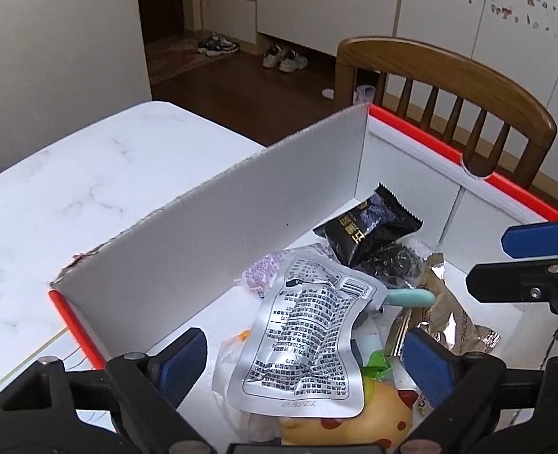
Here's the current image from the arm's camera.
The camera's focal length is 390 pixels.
### Tell me the distance from the viewpoint to point (207,452). Use mm.
It's 60 millimetres away.

### What is the depth value of point (298,95) in mm?
About 2143 millimetres.

### In terms of depth, which comes first from the camera: point (63,121) or point (120,140)?
Point (120,140), I think.

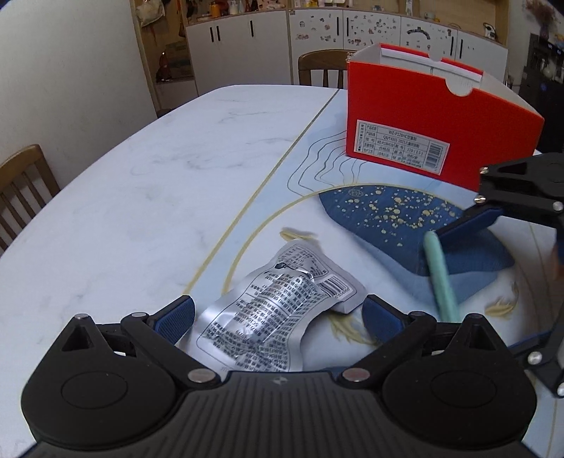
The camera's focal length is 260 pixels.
### Tell me the distance from the viewpoint to point (429,218). Use mm.
It's 204 millimetres away.

### What is the depth value of point (83,85) in mm?
About 675 millimetres.

### In terms of depth, which comes first from the camera: point (149,322) or point (290,377)?
Point (290,377), I think.

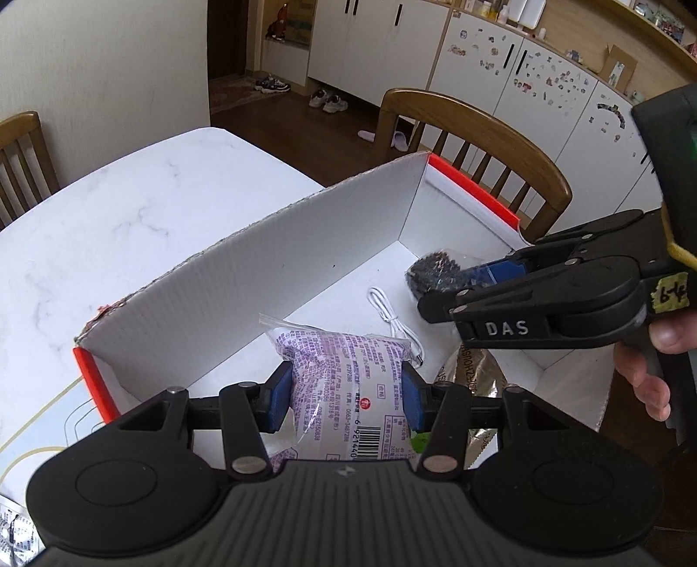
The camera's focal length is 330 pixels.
### Tell me the distance from the viewpoint to point (278,543). Use mm.
It's 39 millimetres away.

### What is the depth value of point (277,63) in mm?
About 2217 millimetres.

### In terms of depth, which comes first from the camera: point (617,184) or point (558,229)?
Point (617,184), I think.

